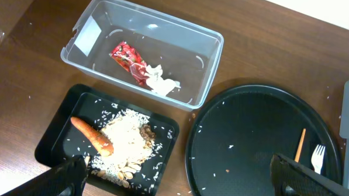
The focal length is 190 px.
distance from the carrot near (92, 134) to the shallow black tray near (54, 138) is roughly 0.092 m
distance from the spot at (111, 5) to the red wrapper near (127, 55) is roughly 0.124 m
distance from the spot at (253, 21) to the spot at (275, 139) is roughly 0.340 m
distance from the spot at (51, 172) to the spot at (31, 104) is roughly 0.497 m
distance from the spot at (202, 88) to the spot at (312, 12) is roughly 0.432 m
The depth of the red wrapper near (127, 55) is 0.496 m.
In the comparison between the spot at (253, 21) and the spot at (275, 139), the closer to the camera is the spot at (275, 139).
